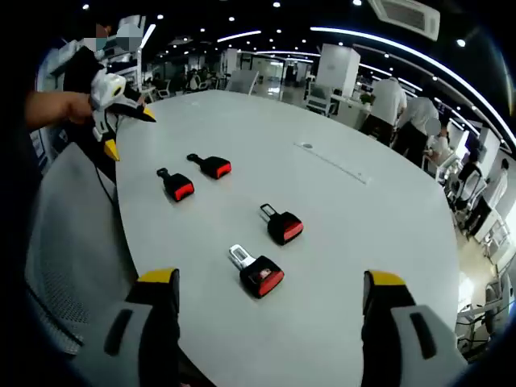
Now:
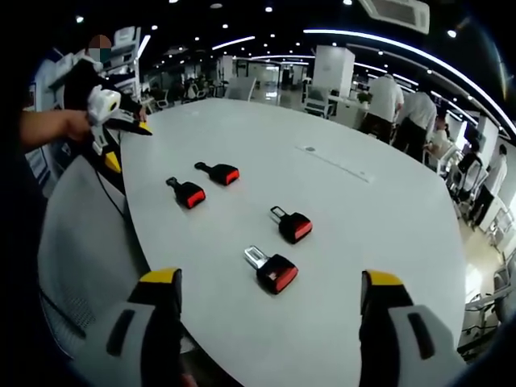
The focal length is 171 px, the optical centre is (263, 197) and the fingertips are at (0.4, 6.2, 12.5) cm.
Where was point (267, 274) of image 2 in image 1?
[250, 276]
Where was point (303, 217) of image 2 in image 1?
[294, 217]
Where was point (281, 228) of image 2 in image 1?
[270, 228]
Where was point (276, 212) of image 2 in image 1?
[266, 210]
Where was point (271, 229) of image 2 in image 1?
[259, 228]
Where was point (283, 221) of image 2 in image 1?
[272, 220]
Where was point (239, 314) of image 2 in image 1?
[221, 317]
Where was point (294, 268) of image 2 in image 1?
[280, 272]
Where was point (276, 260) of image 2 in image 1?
[261, 261]
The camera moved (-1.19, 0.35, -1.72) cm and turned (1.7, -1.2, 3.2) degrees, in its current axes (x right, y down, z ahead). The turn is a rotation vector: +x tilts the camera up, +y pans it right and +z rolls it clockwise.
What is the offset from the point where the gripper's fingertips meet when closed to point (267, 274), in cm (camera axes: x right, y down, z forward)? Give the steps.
Match in image 1: (250, 276)
Lens distortion: small
With the camera's turn undone = (250, 276) rotated by (-1.7, 1.2, -3.2) degrees = (258, 283)
Shift in x = 258 − 267 = -9 px, too small to triangulate
Estimated depth ≈ 22.3 cm
Right of the camera ≈ 0.5 cm
Down from the camera ≈ 10.8 cm
From the fingertips = (right, down, depth) − fingertips = (0.5, 10.8, 22.3) − (0.4, 6.2, 12.5) = (0.1, 4.6, 9.8) cm
Would the fingertips close on that exact spot? no
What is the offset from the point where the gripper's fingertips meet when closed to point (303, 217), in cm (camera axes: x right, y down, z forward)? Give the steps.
Match in image 1: (294, 217)
Lens distortion: small
With the camera's turn undone = (294, 217) rotated by (-1.7, 1.2, -3.2) degrees = (299, 220)
Shift in x = 299 − 303 = -4 px, too small to triangulate
Estimated depth ≈ 30.6 cm
Right of the camera ≈ 7.3 cm
Down from the camera ≈ 3.7 cm
From the fingertips = (right, down, depth) − fingertips = (7.3, 3.7, 30.6) − (0.4, 6.2, 12.5) = (6.9, -2.5, 18.1) cm
Would the fingertips close on that exact spot? no
